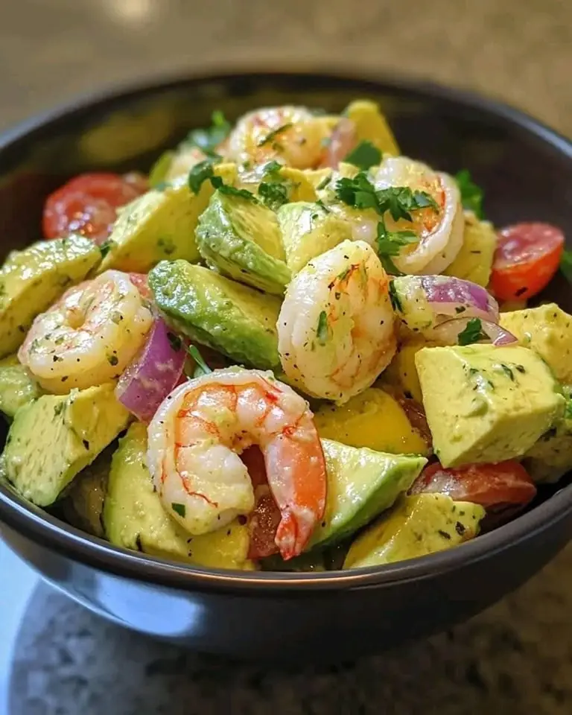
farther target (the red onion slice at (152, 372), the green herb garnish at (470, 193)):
The green herb garnish.
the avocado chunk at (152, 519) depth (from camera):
327 millimeters.
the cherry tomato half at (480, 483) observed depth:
337 millimeters.
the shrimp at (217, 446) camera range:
322 millimeters.
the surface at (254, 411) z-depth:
325 millimeters.
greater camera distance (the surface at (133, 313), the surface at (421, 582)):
The surface at (133, 313).
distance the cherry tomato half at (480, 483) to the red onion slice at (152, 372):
83 millimeters.
